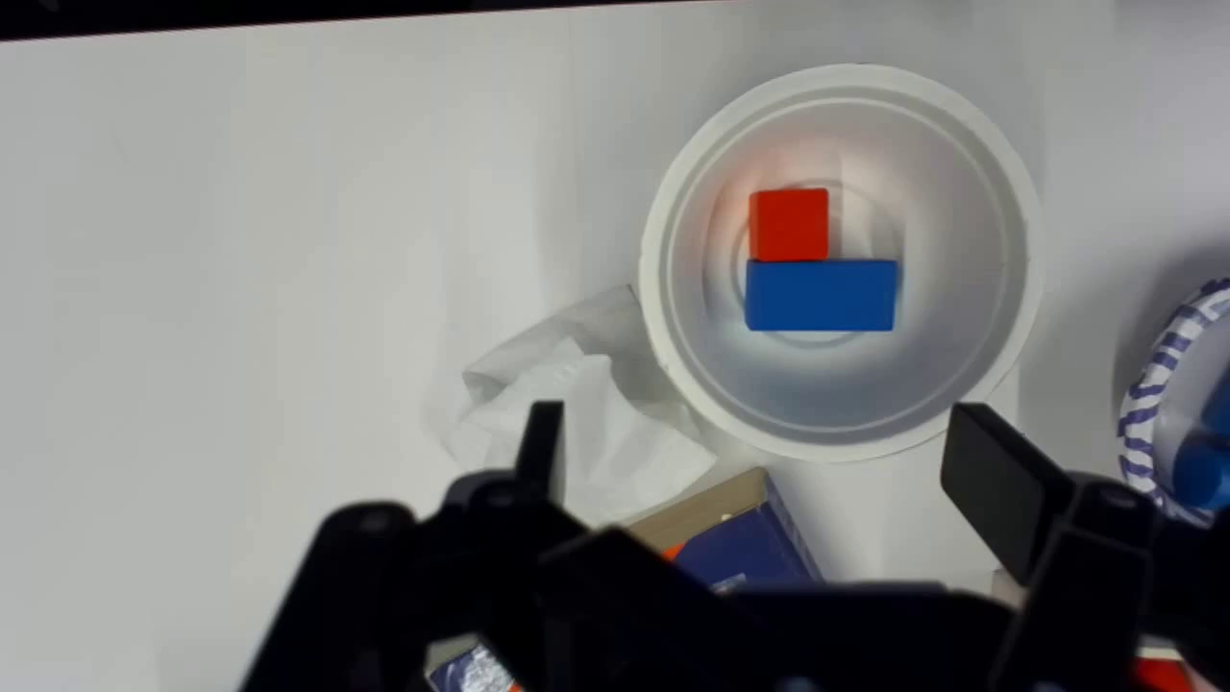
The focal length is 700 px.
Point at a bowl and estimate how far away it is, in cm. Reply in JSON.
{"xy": [961, 279], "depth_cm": 29.9}
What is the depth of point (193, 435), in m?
0.386
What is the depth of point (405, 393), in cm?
36.8
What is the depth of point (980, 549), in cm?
35.2
